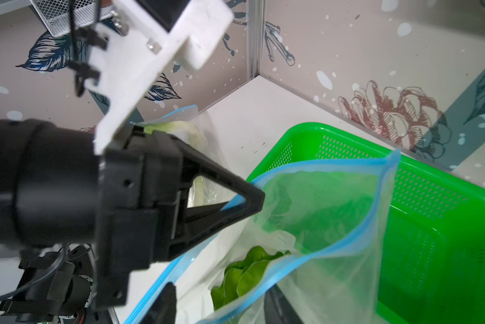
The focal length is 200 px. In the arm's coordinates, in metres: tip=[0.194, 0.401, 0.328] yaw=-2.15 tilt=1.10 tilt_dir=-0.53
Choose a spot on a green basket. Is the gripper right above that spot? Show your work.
Green basket: at (440, 295)
Spot straight below the gripper: (236, 323)
Gap right in the picture ≈ 0.332 m
Gap up in the picture ≈ 0.037 m
Picture right, in the arm's axes = (cos(yaw), sin(yaw)) = (cos(-2.15), sin(-2.15)) = (-0.547, -0.837)
Picture up, in the arm's axes = (-sin(yaw), cos(yaw)) = (0.837, -0.547)
Move = gap right × picture right + gap up × picture up = 0.332 × (-0.547, -0.837) + 0.037 × (0.837, -0.547) = (-0.151, -0.298) m
Goal = tip + move = (0.194, 0.401) + (-0.151, -0.298) = (0.043, 0.103) m
Distance to move = √((-0.151)² + (-0.298)²) = 0.334 m
Lined up (within 0.02 m)? 0.334 ≥ 0.02, so no
